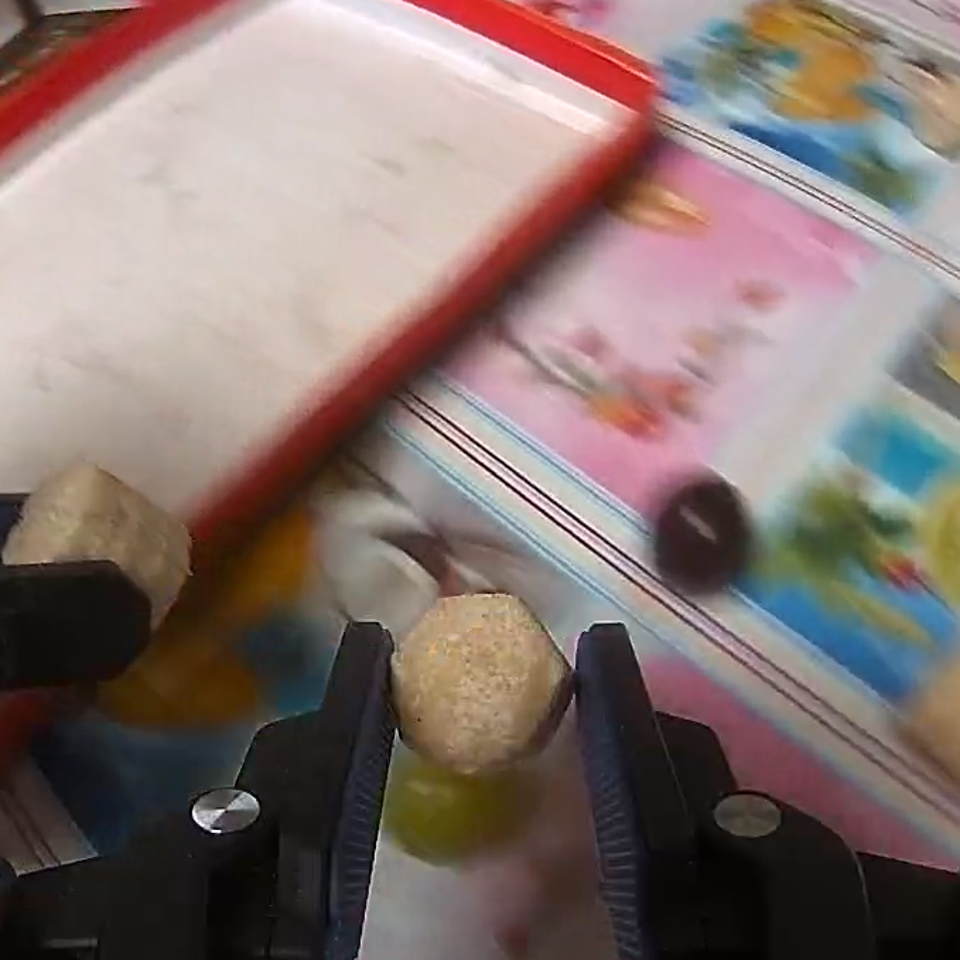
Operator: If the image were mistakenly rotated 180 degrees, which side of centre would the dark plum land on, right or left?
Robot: Left
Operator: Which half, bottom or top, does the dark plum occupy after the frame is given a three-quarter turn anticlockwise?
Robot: Bottom
